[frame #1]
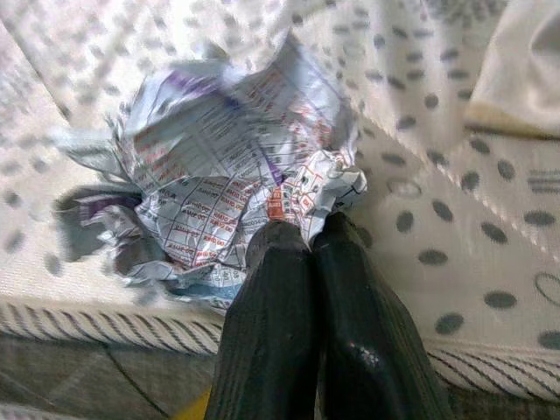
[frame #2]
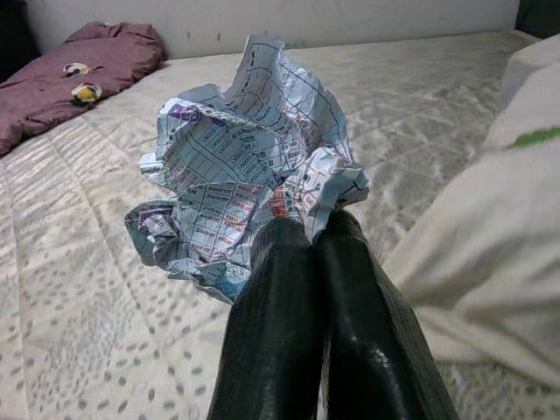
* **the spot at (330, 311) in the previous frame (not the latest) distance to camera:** 6 centimetres.
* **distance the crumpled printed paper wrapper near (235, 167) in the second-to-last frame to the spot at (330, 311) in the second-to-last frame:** 6 centimetres.
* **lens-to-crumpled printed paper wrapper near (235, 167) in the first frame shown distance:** 11 centimetres.
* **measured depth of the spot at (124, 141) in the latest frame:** 71 centimetres.
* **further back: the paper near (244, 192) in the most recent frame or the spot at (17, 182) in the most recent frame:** The spot at (17, 182) in the most recent frame.
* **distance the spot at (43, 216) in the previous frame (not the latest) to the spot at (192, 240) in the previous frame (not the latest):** 6 centimetres.
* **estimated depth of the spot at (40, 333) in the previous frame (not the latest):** 11 centimetres.
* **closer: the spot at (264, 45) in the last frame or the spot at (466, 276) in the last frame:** The spot at (264, 45) in the last frame.
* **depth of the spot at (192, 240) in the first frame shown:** 11 centimetres.
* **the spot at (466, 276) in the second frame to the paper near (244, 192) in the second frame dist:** 20 centimetres.
